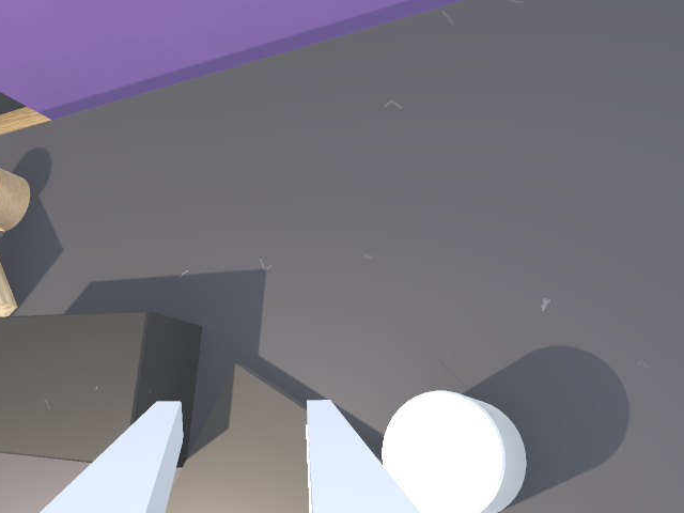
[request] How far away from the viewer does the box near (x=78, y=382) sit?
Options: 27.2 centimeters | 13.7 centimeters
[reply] 27.2 centimeters
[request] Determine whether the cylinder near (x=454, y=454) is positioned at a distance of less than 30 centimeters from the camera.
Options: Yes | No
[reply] Yes
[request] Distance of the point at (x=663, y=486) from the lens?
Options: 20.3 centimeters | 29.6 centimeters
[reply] 20.3 centimeters
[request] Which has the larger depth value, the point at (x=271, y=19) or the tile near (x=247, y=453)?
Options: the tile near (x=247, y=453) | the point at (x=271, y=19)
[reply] the point at (x=271, y=19)
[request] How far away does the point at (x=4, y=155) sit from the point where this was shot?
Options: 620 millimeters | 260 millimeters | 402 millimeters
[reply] 402 millimeters
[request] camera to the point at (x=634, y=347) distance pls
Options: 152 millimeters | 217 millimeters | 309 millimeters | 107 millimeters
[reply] 217 millimeters
